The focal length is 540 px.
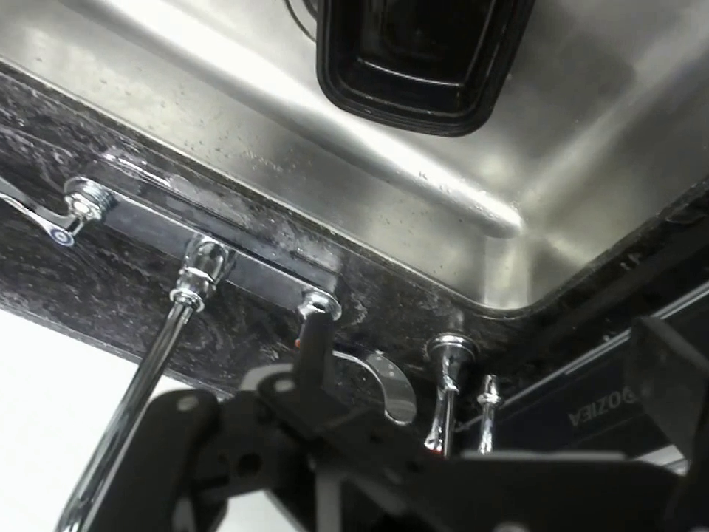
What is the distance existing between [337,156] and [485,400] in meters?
0.274

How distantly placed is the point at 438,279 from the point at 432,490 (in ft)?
1.403

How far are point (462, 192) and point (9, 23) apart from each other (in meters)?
0.418

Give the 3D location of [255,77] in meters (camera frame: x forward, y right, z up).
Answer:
(0.519, -0.092, 0.178)

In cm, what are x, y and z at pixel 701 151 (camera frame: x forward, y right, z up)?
(36.4, 24.1, 8.0)

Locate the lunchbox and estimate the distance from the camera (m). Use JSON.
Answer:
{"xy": [422, 64], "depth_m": 0.486}

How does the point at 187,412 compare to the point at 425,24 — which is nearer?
the point at 187,412

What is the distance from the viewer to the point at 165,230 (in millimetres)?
484

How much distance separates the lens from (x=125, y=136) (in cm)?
45.1

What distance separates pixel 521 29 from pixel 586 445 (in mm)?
298

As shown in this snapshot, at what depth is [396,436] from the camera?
92 mm

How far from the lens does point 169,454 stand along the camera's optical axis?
3.69 inches

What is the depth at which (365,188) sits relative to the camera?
1.739 ft

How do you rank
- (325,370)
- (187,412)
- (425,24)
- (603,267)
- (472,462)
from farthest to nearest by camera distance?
(425,24) → (603,267) → (325,370) → (187,412) → (472,462)

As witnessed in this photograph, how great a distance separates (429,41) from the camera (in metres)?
0.469

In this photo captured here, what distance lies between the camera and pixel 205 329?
57.2cm

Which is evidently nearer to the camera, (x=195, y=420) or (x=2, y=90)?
(x=195, y=420)

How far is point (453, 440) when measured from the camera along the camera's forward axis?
1.610 feet
